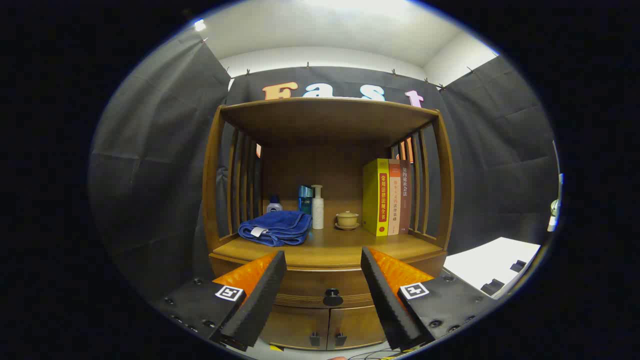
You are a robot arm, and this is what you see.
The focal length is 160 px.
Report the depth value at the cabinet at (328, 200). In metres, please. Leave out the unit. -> 0.67
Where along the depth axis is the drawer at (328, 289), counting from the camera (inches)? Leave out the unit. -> 11
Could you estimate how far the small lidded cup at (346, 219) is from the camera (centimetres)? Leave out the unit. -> 57
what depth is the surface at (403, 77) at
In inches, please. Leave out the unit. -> 49
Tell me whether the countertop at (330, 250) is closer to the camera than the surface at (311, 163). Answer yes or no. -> Yes
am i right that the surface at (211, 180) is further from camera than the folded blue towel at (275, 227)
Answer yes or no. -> No
